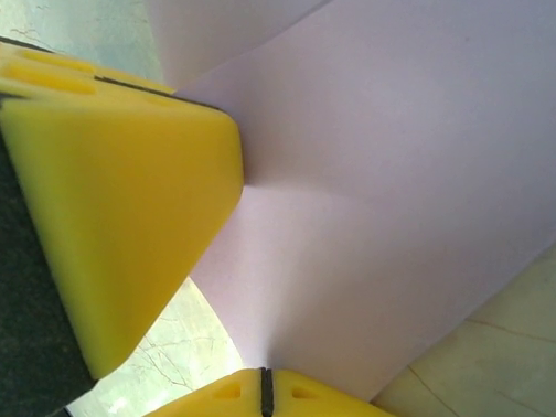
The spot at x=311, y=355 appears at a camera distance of 0.08 m.
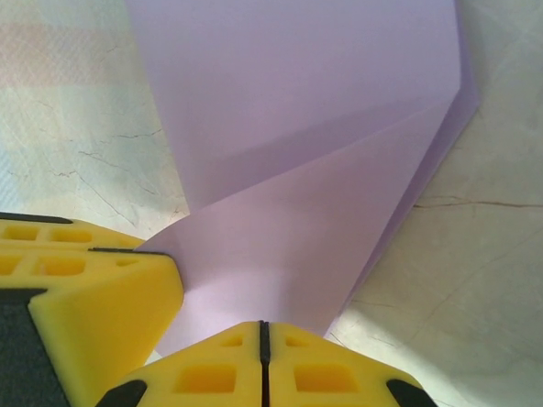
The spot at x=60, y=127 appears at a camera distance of 0.19 m.
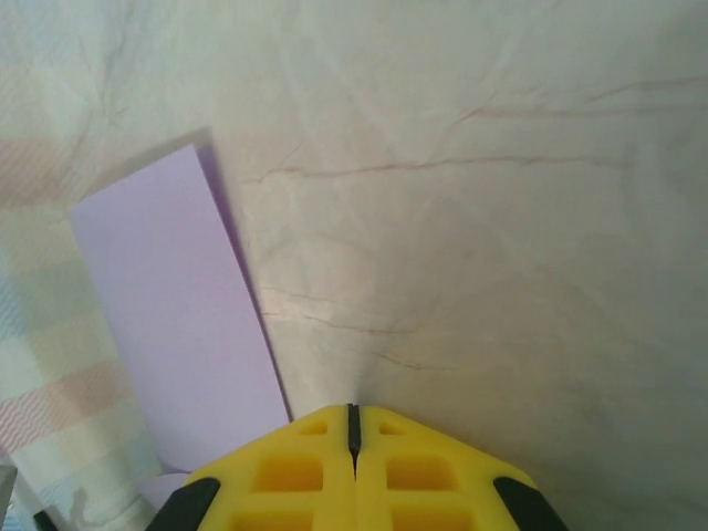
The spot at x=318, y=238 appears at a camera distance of 0.09 m.
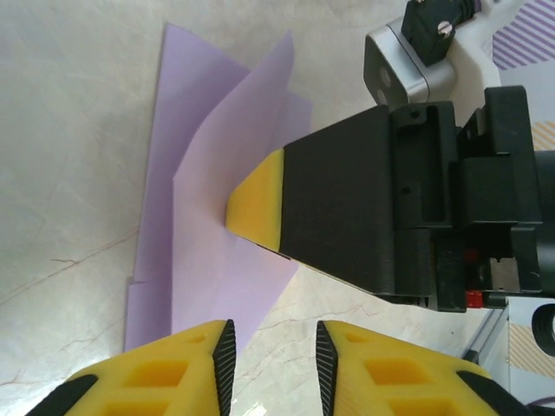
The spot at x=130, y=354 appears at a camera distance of 0.07 m.
